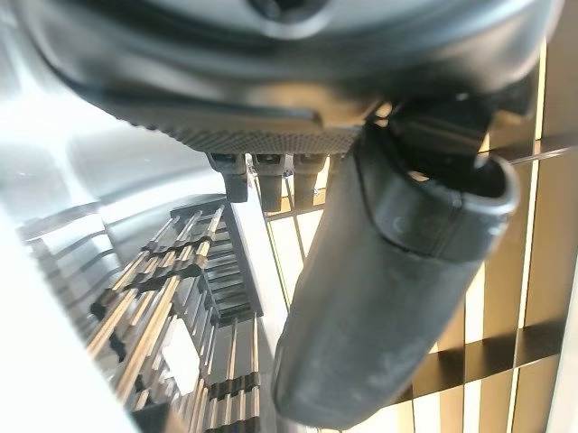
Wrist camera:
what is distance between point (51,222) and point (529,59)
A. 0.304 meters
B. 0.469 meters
B. 0.469 meters
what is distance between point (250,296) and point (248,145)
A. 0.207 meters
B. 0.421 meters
B. 0.421 meters
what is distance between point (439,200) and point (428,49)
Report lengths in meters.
0.024 meters
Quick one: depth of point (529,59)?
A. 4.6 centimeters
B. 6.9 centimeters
A. 4.6 centimeters
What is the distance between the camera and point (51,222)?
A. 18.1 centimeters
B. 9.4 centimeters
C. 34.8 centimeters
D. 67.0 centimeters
C. 34.8 centimeters
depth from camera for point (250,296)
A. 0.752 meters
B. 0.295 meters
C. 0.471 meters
C. 0.471 meters
